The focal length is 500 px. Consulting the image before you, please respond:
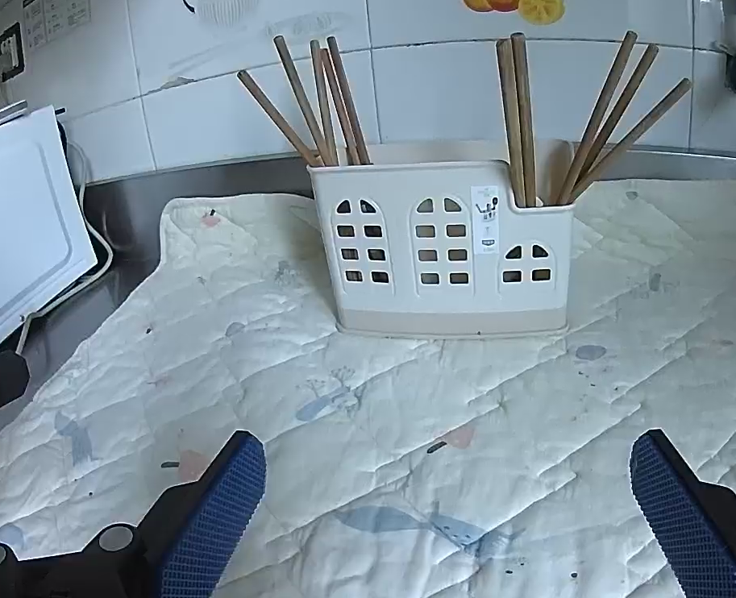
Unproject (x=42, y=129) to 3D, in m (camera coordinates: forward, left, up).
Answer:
(0.528, 0.442, 0.219)

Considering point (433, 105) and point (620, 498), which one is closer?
point (620, 498)

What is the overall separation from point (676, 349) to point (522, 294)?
0.430ft

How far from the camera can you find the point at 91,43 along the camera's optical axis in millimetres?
564

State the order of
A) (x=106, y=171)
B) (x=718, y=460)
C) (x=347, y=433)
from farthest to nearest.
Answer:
(x=106, y=171) > (x=347, y=433) > (x=718, y=460)

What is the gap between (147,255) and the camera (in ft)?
2.280

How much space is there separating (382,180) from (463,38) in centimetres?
22.1

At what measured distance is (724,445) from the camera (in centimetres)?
23.9

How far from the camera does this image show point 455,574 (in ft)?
0.713

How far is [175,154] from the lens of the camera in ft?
2.022

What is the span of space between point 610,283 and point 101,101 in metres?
0.704

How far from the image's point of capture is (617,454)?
258mm

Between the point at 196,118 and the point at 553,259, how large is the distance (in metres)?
0.472

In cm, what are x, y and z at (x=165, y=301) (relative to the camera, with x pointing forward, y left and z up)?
(53.1, 23.1, -0.3)

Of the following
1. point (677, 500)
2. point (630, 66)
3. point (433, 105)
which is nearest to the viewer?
point (677, 500)

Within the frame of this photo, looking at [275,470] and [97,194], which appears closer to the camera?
[275,470]

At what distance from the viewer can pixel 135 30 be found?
1.763ft

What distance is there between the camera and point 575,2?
0.387 m

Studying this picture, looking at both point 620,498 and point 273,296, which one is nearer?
point 620,498

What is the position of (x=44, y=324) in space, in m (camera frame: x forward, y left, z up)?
(0.566, 0.440, -0.032)

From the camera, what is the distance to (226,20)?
0.501 metres

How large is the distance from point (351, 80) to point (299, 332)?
0.275 metres

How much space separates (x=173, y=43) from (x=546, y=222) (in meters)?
0.504
